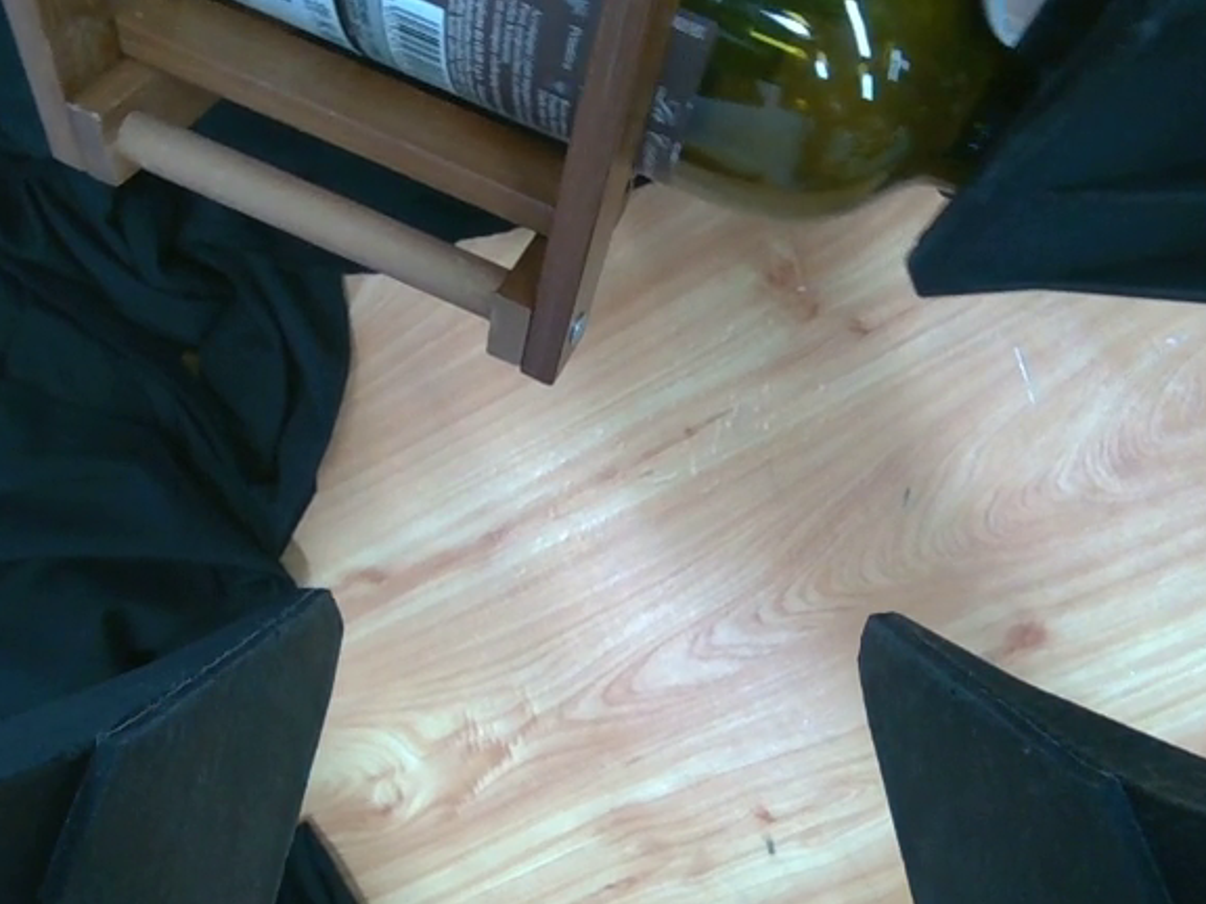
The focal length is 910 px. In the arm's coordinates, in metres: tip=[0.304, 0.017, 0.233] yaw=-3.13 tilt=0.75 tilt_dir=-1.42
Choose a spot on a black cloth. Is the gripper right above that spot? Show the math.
Black cloth: pixel (38, 363)
Going straight down, the gripper lands at: (674, 484)
Offset right in the image ≈ -0.240 m
Offset up in the image ≈ 0.045 m
Image right, in the arm's axes = (cos(yaw), sin(yaw)) = (cos(-3.13), sin(-3.13)) = (-1.000, -0.012)
Image up, in the arm's axes = (-sin(yaw), cos(yaw)) = (0.012, -1.000)
Move = offset right · image right + offset up · image up = -0.240 · (-1.000, -0.012) + 0.045 · (0.012, -1.000) = (0.241, -0.042) m
Target = tip + move = (0.304, 0.017) + (0.241, -0.042) = (0.545, -0.025) m
Length of the move = √(0.241² + (-0.042)²) = 0.245 m
Lined up (within 0.02 m)? 0.245 ≥ 0.02, so no
